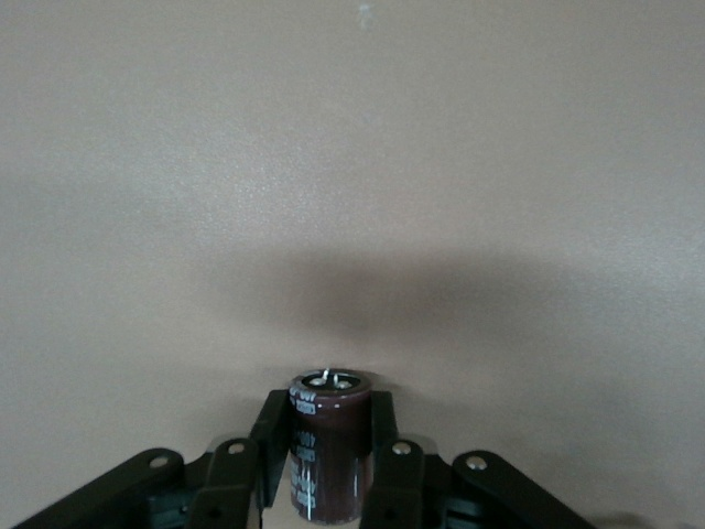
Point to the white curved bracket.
not in this picture

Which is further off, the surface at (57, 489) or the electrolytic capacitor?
surface at (57, 489)

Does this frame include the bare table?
yes

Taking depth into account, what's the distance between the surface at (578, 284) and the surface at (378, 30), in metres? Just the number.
0.125

